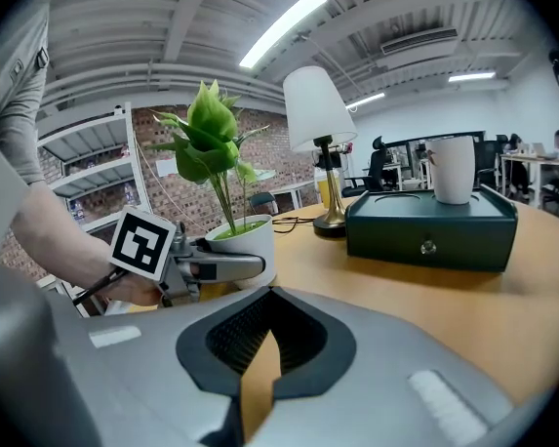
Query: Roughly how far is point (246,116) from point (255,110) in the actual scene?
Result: approx. 0.9 feet
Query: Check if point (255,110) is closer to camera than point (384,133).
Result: yes
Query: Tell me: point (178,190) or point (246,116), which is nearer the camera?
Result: point (178,190)
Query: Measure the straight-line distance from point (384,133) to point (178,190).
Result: approx. 17.2 feet
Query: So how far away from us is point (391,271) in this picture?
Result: approx. 0.6 feet
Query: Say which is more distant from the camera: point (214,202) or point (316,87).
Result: point (214,202)
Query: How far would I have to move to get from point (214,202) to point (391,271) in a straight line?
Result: approx. 7.1 feet
